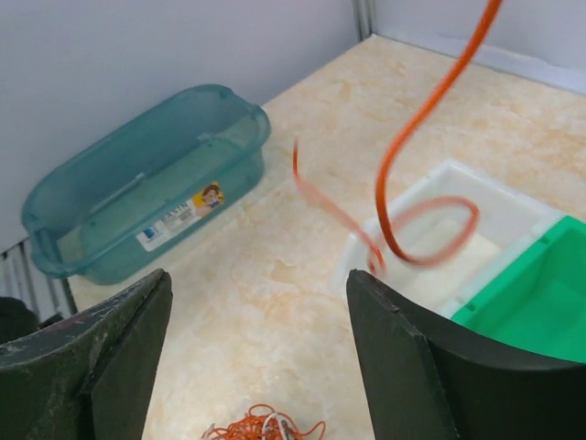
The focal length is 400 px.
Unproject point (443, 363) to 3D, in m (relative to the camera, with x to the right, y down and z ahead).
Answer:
(0.027, 0.026, 0.072)

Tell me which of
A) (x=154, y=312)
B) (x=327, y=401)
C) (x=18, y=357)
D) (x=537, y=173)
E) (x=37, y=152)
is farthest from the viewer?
(x=37, y=152)

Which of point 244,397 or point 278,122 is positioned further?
point 278,122

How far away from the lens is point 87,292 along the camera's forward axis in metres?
0.534

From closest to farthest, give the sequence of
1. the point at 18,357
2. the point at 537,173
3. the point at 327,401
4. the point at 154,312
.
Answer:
the point at 18,357 < the point at 154,312 < the point at 327,401 < the point at 537,173

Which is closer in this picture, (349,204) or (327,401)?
(327,401)

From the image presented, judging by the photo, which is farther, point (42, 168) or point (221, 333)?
point (42, 168)

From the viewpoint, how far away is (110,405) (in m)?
0.087

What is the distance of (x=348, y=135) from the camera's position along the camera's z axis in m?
0.614

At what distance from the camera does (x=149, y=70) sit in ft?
2.055

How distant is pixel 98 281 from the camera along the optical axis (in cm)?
51.7

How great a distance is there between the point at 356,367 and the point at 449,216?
202 millimetres

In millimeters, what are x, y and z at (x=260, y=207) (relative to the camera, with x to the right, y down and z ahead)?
(-47, -17, 558)

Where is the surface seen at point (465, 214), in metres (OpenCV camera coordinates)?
(0.188, -0.005, 0.443)

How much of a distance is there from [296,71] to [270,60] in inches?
2.62

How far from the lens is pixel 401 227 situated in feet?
1.385

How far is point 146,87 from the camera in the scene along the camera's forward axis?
638 millimetres

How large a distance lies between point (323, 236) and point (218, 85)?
32.7 cm

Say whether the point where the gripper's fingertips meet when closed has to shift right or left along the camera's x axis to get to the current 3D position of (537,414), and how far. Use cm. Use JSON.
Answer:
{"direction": "right", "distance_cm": 4.4}

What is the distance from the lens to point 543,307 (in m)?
0.378

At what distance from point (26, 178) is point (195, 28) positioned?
0.361 meters

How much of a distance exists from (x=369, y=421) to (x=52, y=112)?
1.941 feet

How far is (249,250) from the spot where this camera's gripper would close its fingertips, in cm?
36.8

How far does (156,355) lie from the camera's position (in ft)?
0.408

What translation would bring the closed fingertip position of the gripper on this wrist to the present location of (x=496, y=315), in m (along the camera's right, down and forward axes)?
(0.187, 0.061, 0.199)

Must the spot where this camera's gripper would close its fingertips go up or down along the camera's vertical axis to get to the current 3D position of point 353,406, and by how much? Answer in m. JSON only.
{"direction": "down", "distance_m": 0.149}

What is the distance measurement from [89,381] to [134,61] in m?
0.634
